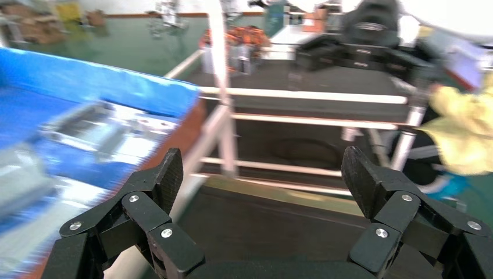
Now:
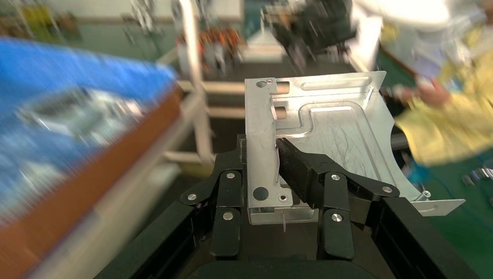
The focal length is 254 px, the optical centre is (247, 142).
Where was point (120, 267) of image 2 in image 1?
on the gripper
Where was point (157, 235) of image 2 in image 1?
on the gripper
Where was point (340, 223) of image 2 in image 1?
on the gripper
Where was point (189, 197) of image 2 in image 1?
on the gripper
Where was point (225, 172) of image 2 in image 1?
on the gripper
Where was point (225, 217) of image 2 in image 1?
on the gripper
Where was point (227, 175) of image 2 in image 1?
on the gripper
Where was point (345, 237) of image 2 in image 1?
on the gripper
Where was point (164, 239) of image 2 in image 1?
on the gripper
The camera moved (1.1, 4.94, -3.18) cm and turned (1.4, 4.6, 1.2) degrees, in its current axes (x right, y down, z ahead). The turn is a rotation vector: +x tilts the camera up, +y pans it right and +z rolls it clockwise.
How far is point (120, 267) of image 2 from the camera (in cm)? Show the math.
Same point in image 1: it moves with the camera, so can't triangulate
Estimated depth ≈ 7.6 cm
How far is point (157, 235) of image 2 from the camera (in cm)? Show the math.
Same point in image 1: it moves with the camera, so can't triangulate
Estimated depth ≈ 8.9 cm
